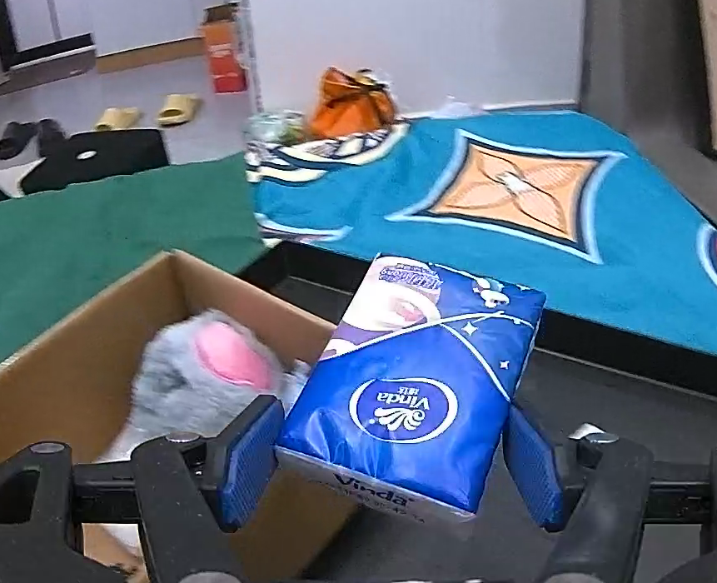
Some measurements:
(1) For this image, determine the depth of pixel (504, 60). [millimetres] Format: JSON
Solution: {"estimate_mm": 1597}
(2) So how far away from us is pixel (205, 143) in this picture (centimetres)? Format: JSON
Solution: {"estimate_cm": 180.7}
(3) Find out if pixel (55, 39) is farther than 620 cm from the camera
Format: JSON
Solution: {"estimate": false}
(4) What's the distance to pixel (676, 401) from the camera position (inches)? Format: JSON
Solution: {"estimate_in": 13.4}
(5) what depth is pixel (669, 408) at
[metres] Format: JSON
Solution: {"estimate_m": 0.338}
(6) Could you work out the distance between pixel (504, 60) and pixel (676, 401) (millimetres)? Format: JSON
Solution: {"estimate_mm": 1456}
